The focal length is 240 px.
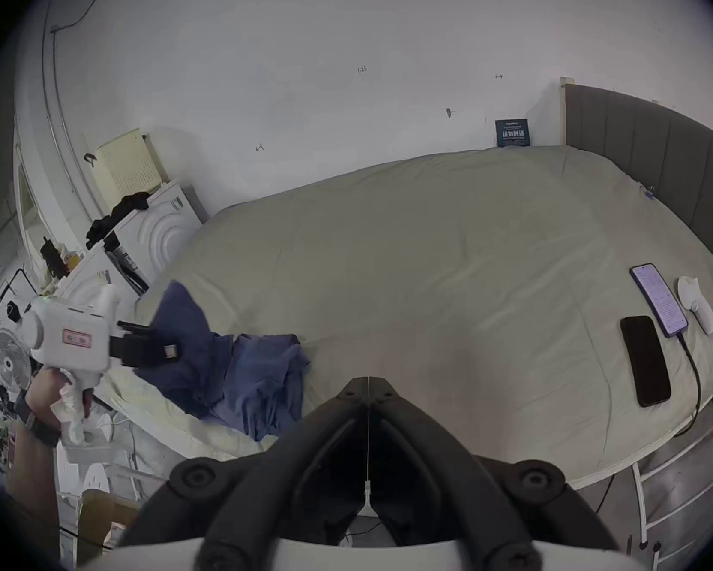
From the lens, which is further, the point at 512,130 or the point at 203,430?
the point at 512,130

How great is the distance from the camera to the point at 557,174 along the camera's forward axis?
530 mm

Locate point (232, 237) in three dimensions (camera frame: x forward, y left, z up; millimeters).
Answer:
(895, 506, 190)

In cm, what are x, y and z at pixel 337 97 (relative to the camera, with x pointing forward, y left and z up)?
(89.4, 9.9, 85.3)

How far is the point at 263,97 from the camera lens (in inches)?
35.98

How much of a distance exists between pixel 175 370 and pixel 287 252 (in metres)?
0.436

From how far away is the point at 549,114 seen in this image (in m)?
0.717

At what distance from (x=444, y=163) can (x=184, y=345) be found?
3.200 feet

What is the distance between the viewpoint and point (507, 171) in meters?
0.631

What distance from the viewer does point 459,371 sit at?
29.3cm

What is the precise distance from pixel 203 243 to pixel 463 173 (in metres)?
1.115

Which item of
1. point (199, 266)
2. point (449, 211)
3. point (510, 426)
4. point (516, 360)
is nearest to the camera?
point (510, 426)

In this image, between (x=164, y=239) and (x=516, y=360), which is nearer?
(x=516, y=360)

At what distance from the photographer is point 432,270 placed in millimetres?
437

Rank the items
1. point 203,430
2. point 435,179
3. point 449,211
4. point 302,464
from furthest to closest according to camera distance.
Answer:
point 435,179, point 449,211, point 203,430, point 302,464

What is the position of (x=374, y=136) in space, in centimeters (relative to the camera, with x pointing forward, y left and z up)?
(100.5, -7.8, 69.9)

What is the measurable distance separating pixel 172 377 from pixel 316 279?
343mm

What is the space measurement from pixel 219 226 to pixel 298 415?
109.6 centimetres

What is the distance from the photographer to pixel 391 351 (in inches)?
13.71

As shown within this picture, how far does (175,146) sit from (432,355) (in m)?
1.802

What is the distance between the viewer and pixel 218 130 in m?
1.045

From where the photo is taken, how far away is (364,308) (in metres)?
0.424

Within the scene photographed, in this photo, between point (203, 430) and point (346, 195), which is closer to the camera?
point (203, 430)
